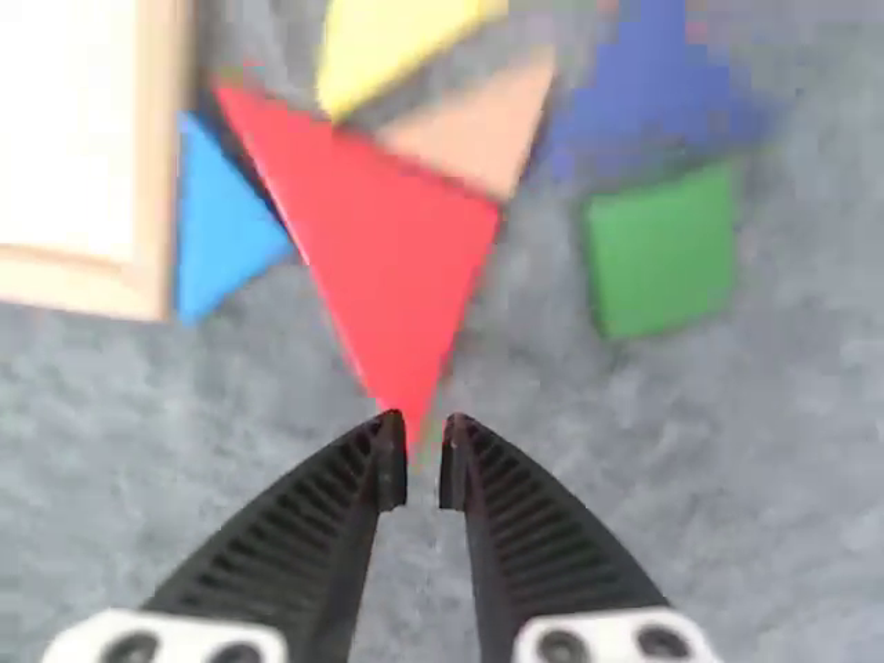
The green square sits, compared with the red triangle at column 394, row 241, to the right in the photo.
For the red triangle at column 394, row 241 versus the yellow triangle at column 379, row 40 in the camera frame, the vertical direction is down.
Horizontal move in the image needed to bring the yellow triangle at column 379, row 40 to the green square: right.
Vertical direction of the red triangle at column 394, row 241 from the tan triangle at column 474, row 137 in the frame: down
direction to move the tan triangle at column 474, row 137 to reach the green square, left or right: right
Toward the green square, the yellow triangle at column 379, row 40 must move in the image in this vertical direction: down.
